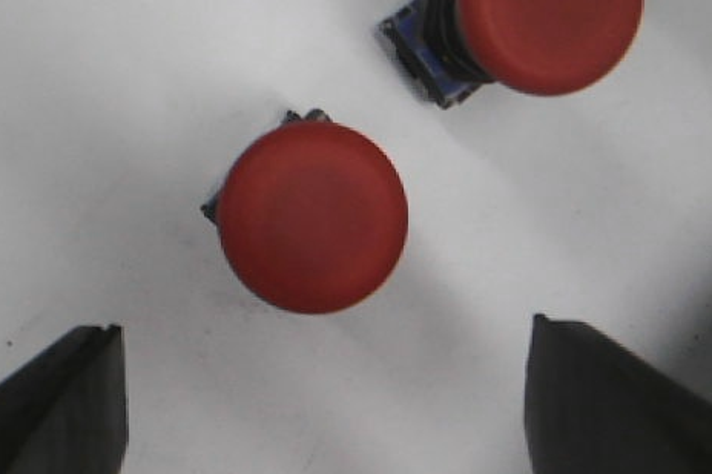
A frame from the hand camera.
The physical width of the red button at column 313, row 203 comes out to 4 cm.
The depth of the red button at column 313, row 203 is 15 cm.
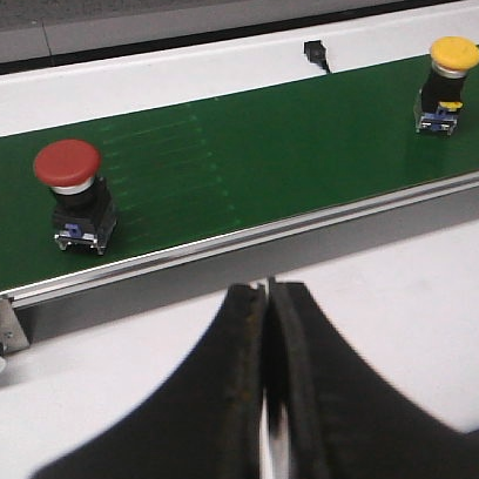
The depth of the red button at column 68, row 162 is 34 cm.
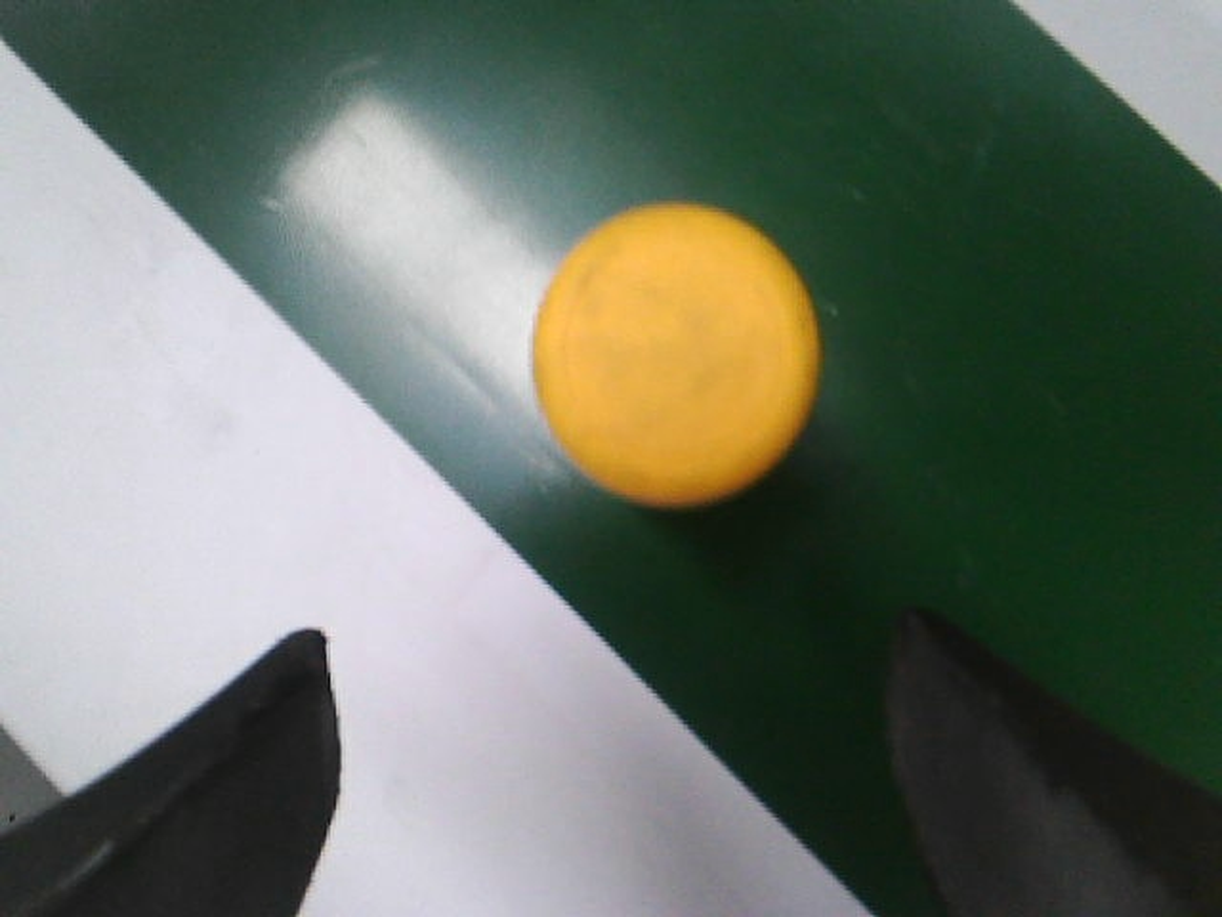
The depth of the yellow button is 10 cm.
